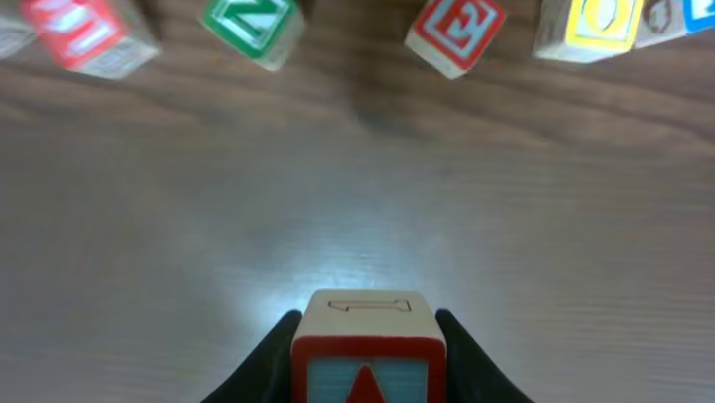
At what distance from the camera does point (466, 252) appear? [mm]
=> 204 millimetres
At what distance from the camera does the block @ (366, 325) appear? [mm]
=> 70 millimetres
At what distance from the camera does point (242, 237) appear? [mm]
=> 202 millimetres
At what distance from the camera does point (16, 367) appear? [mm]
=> 218 millimetres
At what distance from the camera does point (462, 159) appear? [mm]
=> 194 millimetres
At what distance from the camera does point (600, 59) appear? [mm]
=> 184 millimetres
